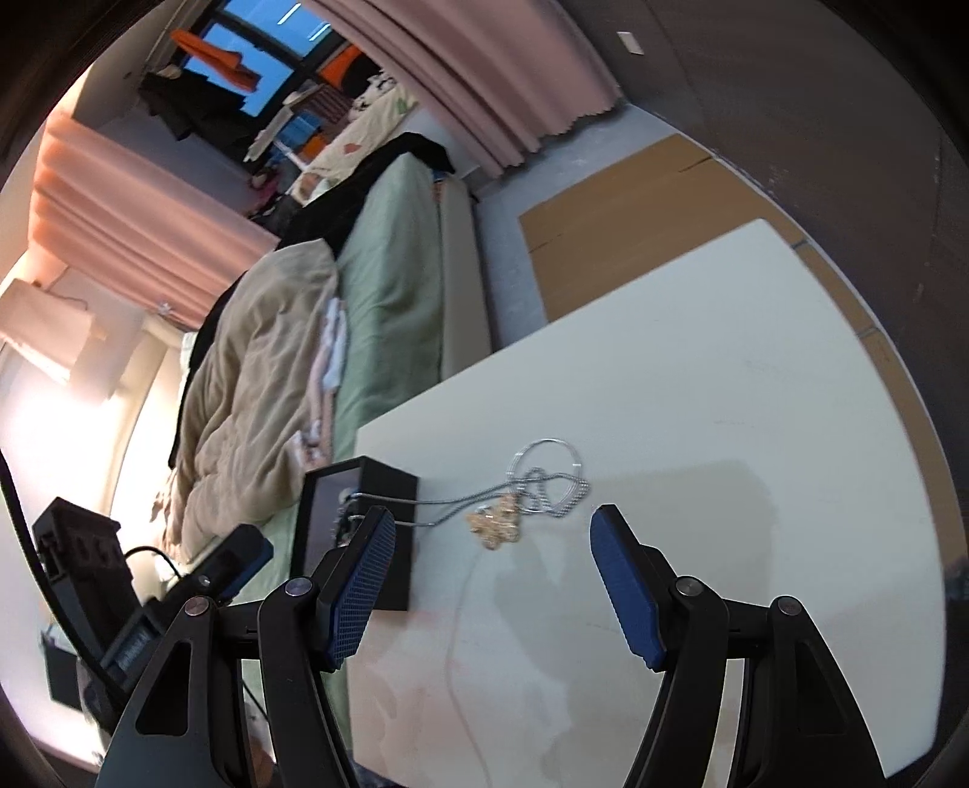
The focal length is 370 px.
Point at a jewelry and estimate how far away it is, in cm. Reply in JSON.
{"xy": [522, 493], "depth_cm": 24.3}
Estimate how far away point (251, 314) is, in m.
0.600
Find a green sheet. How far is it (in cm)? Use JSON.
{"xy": [392, 280], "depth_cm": 62.6}
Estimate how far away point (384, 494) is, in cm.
27.5
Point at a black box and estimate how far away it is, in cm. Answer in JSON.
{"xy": [361, 474], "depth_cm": 26.3}
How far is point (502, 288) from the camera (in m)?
1.088
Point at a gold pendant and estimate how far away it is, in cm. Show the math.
Pixel: (496, 524)
Edge pixels: (491, 506), (505, 542)
Apparent size = sqrt((505 - 491)^2 + (542 - 506)^2) = 39 px
True size ≈ 2.6 cm
Depth = focal length * true size / apparent size = 370 * 2.6 / 39 = 24.7 cm
